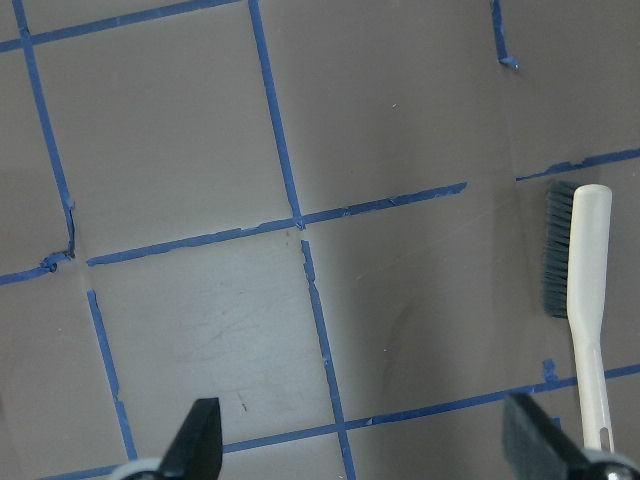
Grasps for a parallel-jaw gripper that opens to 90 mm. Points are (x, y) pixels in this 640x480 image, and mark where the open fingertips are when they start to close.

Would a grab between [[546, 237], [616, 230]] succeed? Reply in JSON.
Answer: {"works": false, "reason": "off_balance"}

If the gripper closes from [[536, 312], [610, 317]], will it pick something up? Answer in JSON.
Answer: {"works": true}

